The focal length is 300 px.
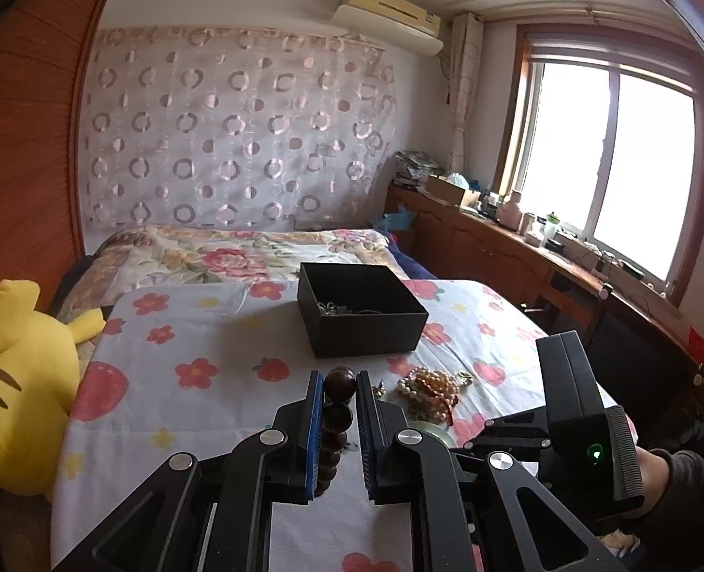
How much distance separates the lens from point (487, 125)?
1.864 m

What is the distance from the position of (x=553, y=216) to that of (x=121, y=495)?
1988 mm

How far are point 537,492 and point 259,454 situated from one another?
73 mm

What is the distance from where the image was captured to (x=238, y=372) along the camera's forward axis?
0.272 m

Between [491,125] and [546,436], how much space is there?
2333mm

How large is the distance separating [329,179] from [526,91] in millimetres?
1694

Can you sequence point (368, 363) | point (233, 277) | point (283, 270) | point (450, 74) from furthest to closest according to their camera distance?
point (450, 74) → point (283, 270) → point (233, 277) → point (368, 363)

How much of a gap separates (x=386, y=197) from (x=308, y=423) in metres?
2.469

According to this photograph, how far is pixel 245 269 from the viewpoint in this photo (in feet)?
3.449

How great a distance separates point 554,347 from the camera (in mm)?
135

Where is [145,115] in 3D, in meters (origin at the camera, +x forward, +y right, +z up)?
(1.346, -1.316, 1.143)

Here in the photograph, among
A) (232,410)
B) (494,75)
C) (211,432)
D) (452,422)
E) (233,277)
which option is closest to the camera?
(211,432)

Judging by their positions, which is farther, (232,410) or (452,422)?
(452,422)

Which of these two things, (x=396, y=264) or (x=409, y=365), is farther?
(x=396, y=264)

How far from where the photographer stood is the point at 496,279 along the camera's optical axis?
1528 millimetres

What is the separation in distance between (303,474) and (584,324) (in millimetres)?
1488

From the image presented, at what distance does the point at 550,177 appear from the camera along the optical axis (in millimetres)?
1627

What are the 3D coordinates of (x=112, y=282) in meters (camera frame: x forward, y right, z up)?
(0.719, -0.757, 0.025)

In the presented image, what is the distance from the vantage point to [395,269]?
1.298 metres

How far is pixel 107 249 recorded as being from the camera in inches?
36.36

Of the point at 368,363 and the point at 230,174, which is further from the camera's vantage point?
the point at 230,174

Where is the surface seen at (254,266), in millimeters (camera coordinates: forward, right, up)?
(1097, -372, 78)

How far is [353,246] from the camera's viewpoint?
142.2 cm
